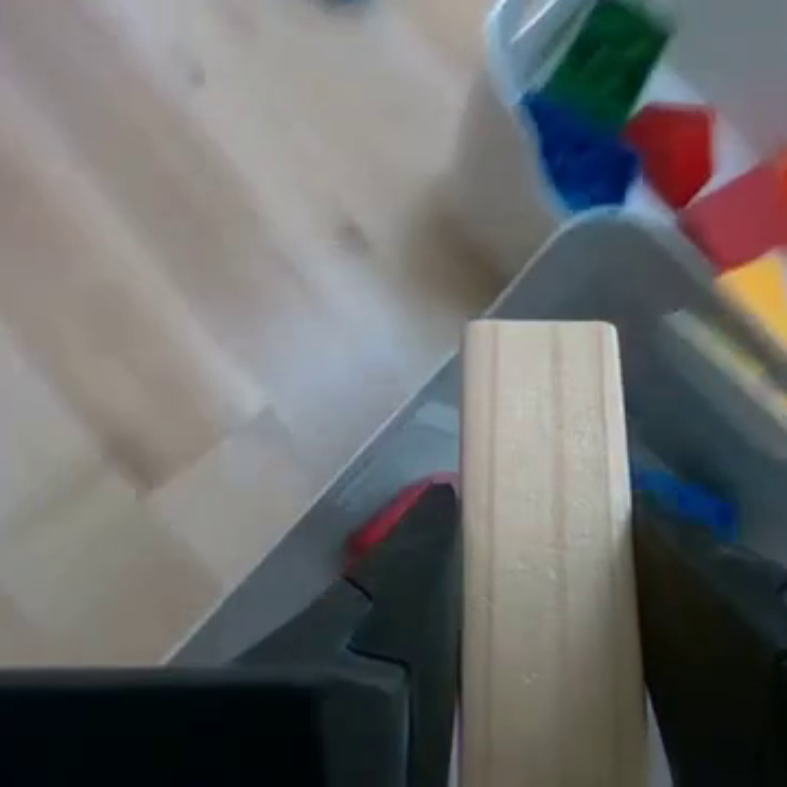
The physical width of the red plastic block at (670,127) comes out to 1 inch.
